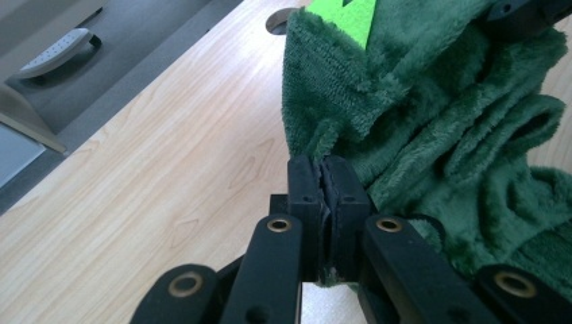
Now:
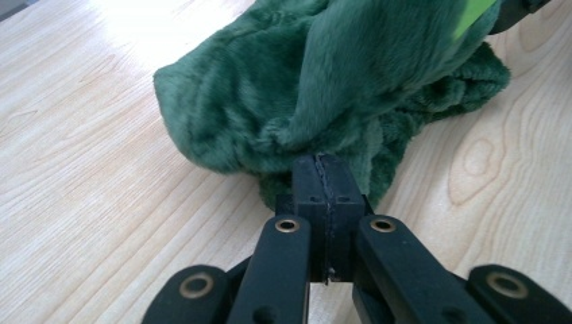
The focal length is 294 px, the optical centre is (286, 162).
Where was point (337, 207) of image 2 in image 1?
on the gripper
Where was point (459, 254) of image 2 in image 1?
out of view
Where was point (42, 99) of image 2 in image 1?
[199, 206]
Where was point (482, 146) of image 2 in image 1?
out of view
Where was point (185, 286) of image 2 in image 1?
on the gripper
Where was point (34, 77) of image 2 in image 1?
[183, 176]
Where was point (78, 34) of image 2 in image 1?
[211, 124]
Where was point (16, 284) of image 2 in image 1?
out of view
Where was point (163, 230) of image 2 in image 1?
out of view
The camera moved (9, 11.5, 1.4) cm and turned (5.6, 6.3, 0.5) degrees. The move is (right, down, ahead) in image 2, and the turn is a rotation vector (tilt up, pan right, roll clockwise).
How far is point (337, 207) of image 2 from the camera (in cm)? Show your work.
Same point in image 1: it moves with the camera, so can't triangulate
Depth by eye ≈ 7.5 cm
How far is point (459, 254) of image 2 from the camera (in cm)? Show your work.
Same point in image 1: out of view, so can't triangulate
Depth by eye ≈ 12.7 cm
